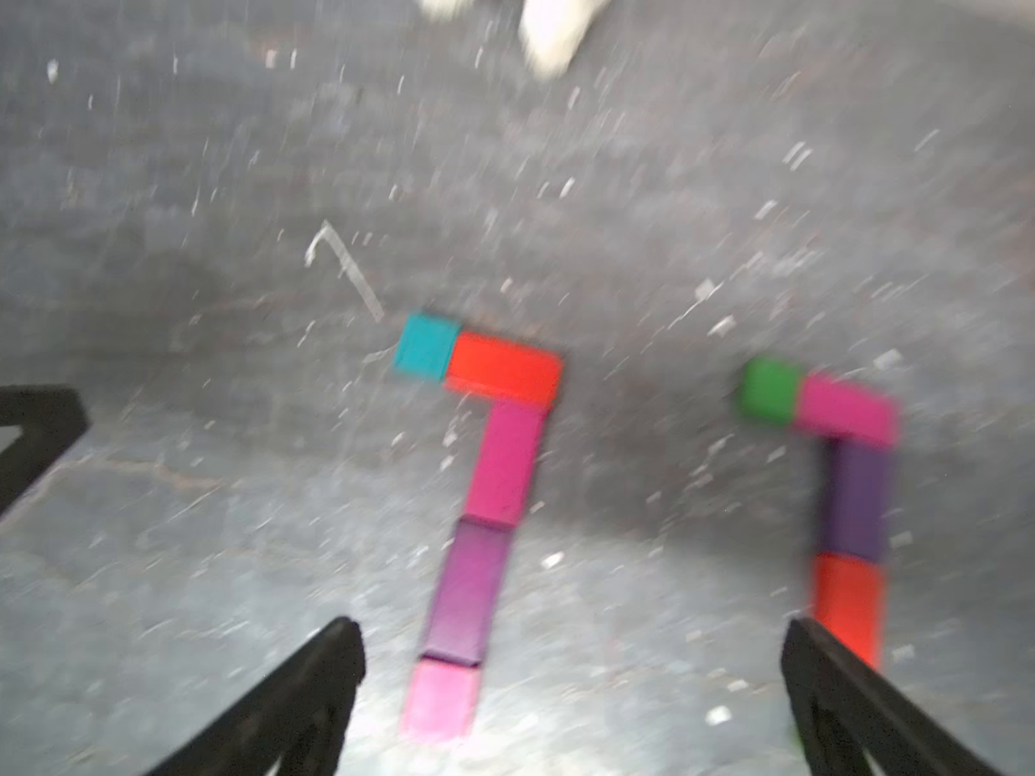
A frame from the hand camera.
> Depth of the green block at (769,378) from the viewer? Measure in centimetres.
25.5 cm
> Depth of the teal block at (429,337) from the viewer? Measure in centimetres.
24.1 cm
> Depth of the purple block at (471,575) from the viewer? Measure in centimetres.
21.8 cm
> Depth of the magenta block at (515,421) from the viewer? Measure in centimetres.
23.6 cm
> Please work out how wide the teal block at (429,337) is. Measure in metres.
0.029 m
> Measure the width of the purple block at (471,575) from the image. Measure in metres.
0.030 m
